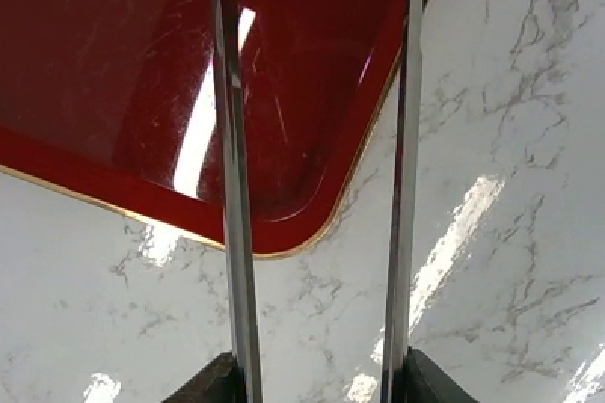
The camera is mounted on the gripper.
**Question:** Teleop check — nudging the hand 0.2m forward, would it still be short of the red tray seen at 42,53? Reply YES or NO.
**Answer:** NO

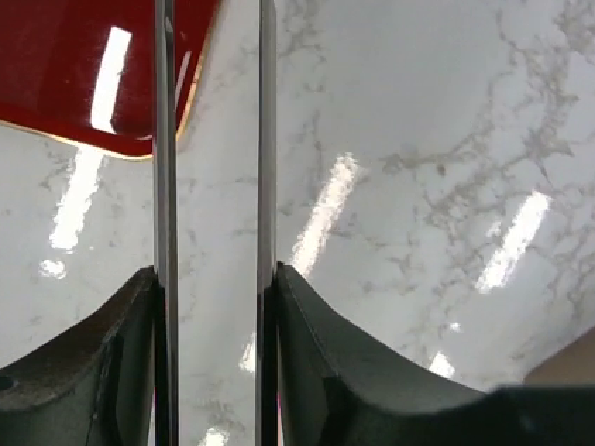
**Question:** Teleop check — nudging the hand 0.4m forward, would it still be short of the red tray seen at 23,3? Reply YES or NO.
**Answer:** NO

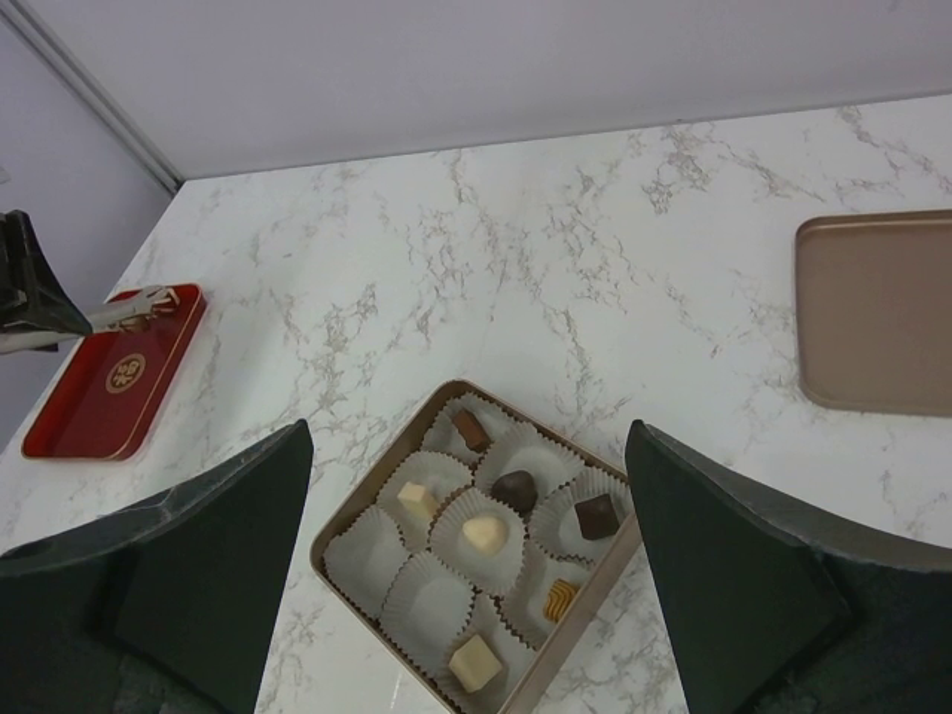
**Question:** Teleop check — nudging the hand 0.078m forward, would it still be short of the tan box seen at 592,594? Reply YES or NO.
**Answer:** NO

